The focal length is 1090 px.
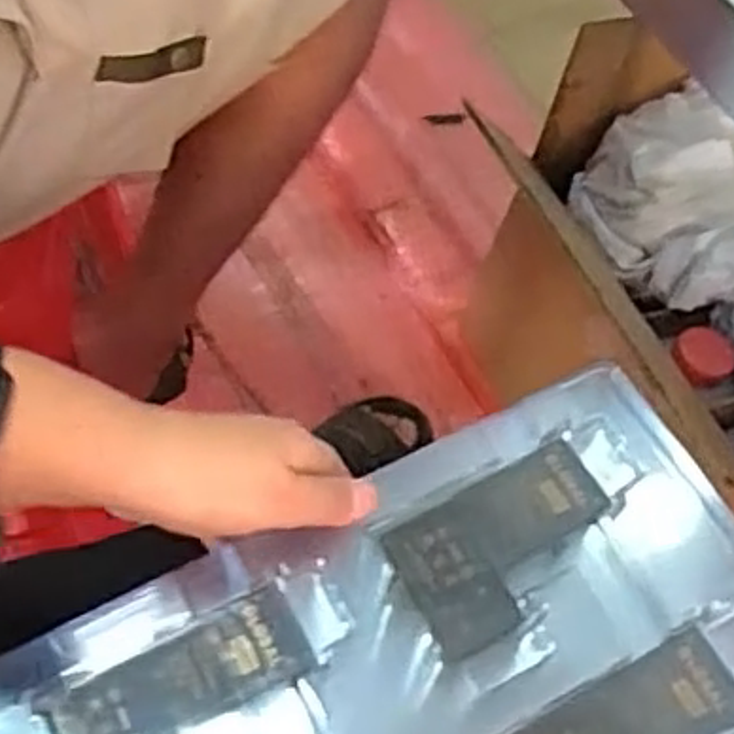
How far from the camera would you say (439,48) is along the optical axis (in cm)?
141.1

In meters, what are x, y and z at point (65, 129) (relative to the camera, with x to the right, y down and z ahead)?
(-0.185, -0.146, 0.661)

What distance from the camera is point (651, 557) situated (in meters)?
0.498

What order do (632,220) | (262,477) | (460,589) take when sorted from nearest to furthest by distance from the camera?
(262,477)
(460,589)
(632,220)

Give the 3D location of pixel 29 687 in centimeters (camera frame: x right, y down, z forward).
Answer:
(-13.7, 13.0, 44.7)

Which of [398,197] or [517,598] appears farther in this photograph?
[398,197]

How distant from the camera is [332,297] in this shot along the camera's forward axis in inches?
48.90

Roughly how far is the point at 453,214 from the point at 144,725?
0.963 m

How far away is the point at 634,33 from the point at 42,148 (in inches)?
20.91

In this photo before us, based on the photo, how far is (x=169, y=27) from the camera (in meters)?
0.664

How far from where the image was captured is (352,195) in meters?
1.286

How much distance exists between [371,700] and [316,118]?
503mm

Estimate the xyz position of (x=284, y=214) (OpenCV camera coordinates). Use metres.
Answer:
(-0.099, -0.184, 1.310)

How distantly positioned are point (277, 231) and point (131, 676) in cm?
91.1

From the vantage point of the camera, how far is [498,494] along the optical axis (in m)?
0.506

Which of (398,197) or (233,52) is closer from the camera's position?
(233,52)

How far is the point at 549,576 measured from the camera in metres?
0.490

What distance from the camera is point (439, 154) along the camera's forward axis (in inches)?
53.21

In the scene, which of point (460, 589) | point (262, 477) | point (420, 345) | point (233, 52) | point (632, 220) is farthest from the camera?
point (420, 345)

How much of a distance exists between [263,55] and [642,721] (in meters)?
0.496

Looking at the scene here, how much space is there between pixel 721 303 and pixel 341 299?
45.0cm

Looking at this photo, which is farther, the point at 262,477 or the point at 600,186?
the point at 600,186

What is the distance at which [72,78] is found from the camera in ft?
2.082
